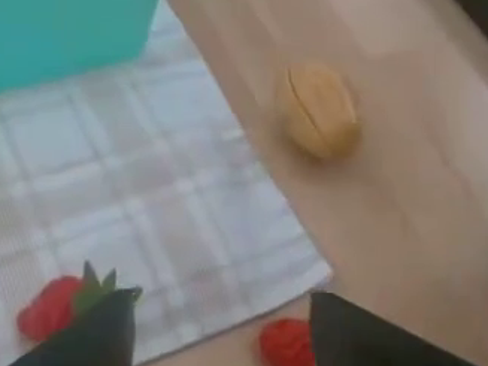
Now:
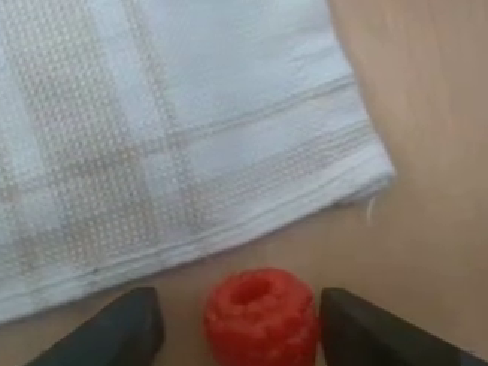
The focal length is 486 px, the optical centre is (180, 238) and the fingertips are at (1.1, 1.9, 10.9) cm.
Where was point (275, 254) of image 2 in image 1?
[284, 314]
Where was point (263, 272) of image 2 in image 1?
[282, 319]
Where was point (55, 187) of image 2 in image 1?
[181, 288]
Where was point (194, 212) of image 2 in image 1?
[245, 296]
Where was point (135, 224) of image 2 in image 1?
[219, 303]
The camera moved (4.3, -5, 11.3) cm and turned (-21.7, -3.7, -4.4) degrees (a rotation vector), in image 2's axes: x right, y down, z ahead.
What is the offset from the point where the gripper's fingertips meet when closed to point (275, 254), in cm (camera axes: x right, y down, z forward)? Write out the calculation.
Same point in image 1: (284, 314)
Lens distortion: small
With the camera's turn undone = (284, 314) rotated by (21.7, 3.7, 4.4) degrees = (320, 137)
Disparity in y = 137 − 254 = -117 px
Pixels from centre = 137 − 238 = -101 px
Depth = (focal length × move down − pixels from centre × move ahead) / disparity = (486 × (-5) − (-101) × 11.3) / (-117) = (-2430 − (-1141.3)) / (-117) = -1288.7 / (-117) = 11.0 cm
Right of the camera = (x − centre x) × depth / focal length = (275 − 180) × 11.0 / 486 = 2.2 cm
Down from the camera = (y − centre y) × depth / focal length = (254 − 238) × 11.0 / 486 = 0.4 cm
Offset = (right, down, depth) − fingertips = (2.2, 0.4, 11.0) − (1.1, 1.9, 10.9) = (1.1, -1.5, 0.1) cm
Between the fingers? maybe
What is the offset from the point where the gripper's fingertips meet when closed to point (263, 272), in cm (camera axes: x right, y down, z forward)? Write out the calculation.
Same point in image 1: (282, 319)
Lens distortion: small
With the camera's turn undone = (282, 319) rotated by (21.7, 3.7, 4.4) degrees = (317, 142)
Disparity in y = 142 − 272 = -130 px
Pixels from centre = 142 − 238 = -96 px
Depth = (focal length × move down − pixels from centre × move ahead) / disparity = (486 × (-5) − (-96) × 11.3) / (-130) = (-2430 − (-1084.8)) / (-130) = -1345.2 / (-130) = 10.3 cm
Right of the camera = (x − centre x) × depth / focal length = (263 − 180) × 10.3 / 486 = 1.8 cm
Down from the camera = (y − centre y) × depth / focal length = (272 − 238) × 10.3 / 486 = 0.7 cm
Offset = (right, down, depth) − fingertips = (1.8, 0.7, 10.3) − (1.1, 1.9, 10.9) = (0.7, -1.2, -0.6) cm
Between the fingers? maybe
